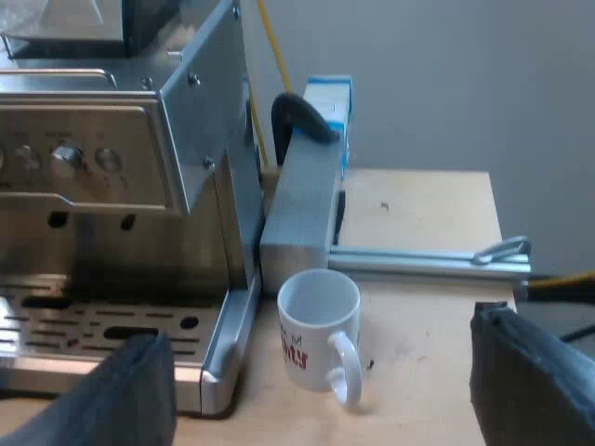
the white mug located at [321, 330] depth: 20.7 in.
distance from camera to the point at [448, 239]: 30.2 in.
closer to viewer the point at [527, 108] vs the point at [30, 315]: The point at [30, 315].
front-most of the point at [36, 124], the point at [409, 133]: The point at [36, 124].
